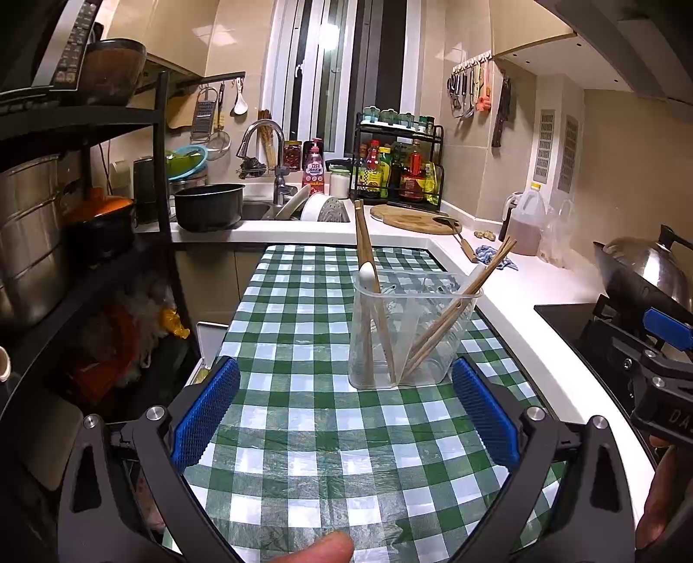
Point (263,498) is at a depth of 191 mm.
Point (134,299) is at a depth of 674 mm.
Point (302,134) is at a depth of 1218 mm.
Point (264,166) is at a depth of 1027 mm.
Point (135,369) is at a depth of 576 mm.
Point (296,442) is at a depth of 260 mm.
